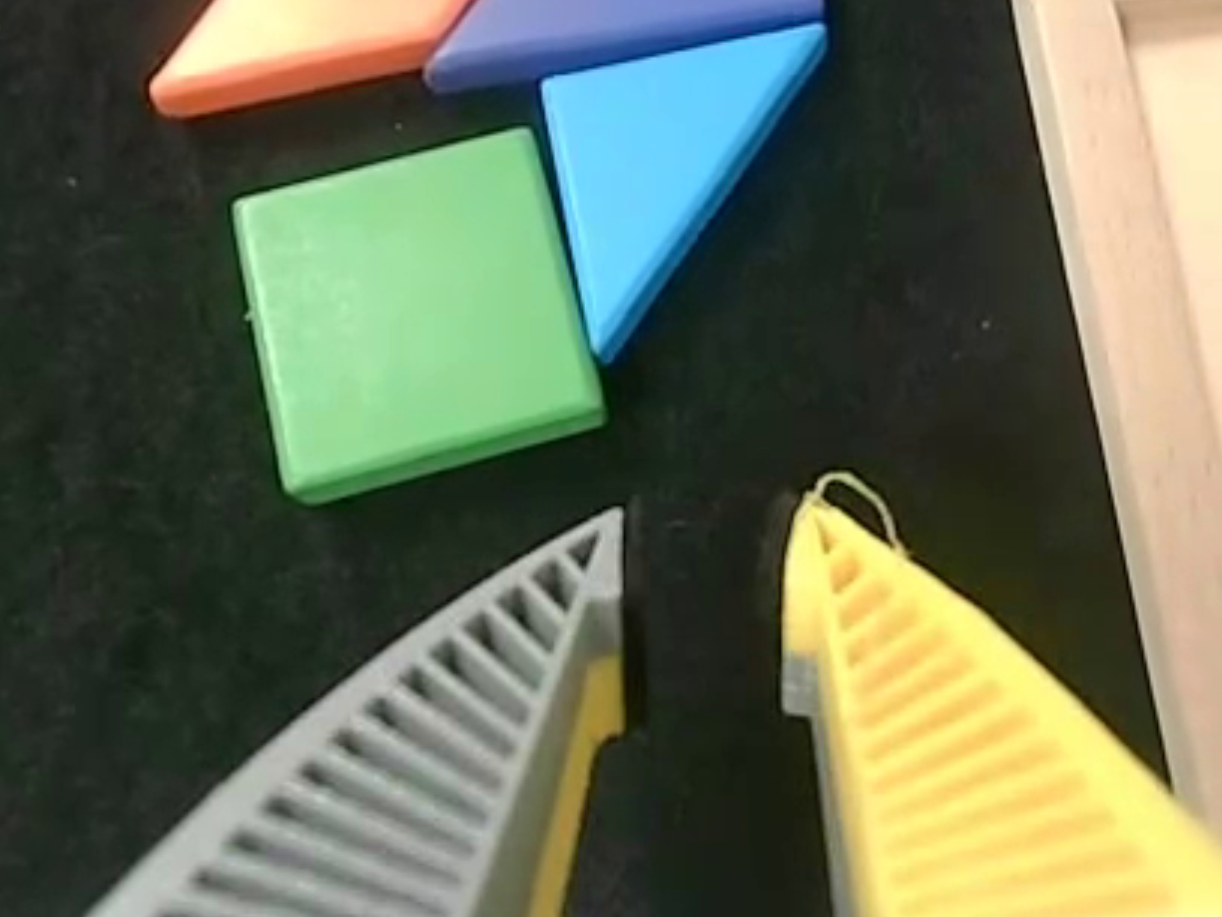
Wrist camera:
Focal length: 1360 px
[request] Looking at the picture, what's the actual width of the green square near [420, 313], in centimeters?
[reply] about 3.4 centimeters
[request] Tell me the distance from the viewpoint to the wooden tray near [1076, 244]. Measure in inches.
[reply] about 6.1 inches
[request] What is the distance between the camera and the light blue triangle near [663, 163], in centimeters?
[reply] about 15.1 centimeters
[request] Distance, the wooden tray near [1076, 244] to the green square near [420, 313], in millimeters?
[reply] about 74 millimeters
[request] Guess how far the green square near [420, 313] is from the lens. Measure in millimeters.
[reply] about 146 millimeters
